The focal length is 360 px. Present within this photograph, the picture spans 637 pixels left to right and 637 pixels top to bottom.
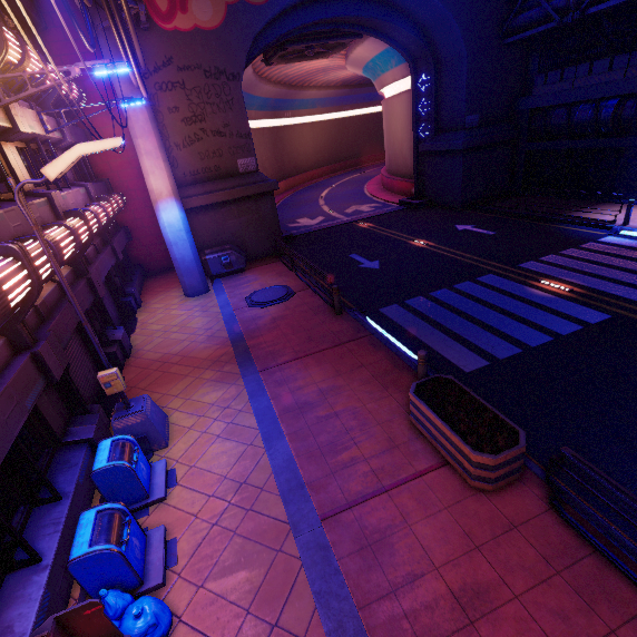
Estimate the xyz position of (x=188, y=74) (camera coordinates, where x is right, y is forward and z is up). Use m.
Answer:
(-6.01, 16.72, 11.25)

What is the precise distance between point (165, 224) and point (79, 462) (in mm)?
10836

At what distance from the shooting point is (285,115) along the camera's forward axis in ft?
156

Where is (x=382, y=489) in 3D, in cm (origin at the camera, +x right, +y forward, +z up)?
(113, 625, -305)

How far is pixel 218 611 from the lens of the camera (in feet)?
16.0

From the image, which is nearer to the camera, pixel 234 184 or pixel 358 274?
pixel 358 274

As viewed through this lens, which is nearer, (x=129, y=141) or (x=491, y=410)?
(x=491, y=410)

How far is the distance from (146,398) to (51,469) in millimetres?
2130

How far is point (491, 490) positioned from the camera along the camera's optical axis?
5827 millimetres

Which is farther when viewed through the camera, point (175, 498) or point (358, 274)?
point (358, 274)

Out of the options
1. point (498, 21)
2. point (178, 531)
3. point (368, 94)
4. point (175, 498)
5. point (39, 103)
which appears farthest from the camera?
point (368, 94)

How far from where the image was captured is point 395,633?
441cm

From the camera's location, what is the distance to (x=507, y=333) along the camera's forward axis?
10367 mm

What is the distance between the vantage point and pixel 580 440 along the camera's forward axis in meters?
6.80

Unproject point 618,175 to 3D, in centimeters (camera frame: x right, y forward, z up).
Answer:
(1573, 1930, 747)

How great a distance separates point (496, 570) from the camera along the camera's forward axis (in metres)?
4.88

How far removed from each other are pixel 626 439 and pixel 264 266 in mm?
15968

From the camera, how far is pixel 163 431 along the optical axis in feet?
26.5

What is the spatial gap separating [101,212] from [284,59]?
21.4 meters

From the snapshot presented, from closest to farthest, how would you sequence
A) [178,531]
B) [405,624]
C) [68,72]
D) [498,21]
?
[405,624]
[178,531]
[68,72]
[498,21]

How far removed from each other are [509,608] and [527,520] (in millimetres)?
1356

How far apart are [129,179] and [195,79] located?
6137 millimetres

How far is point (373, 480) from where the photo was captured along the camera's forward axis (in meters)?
6.44
